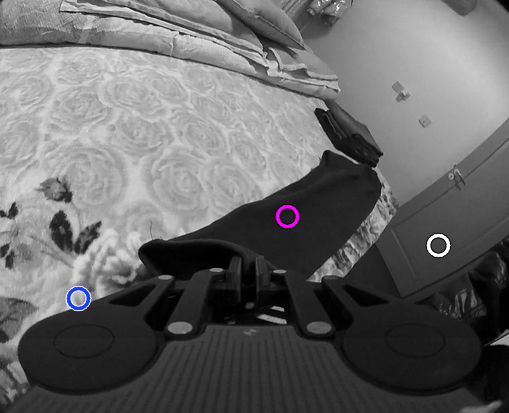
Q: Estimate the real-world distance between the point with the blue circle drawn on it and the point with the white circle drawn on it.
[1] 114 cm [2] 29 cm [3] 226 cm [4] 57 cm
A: 3
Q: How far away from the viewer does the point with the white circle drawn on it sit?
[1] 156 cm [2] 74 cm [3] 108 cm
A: 1
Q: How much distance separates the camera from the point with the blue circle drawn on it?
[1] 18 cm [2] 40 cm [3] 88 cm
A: 1
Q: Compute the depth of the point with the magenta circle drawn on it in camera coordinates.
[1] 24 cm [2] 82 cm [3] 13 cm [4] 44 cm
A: 4
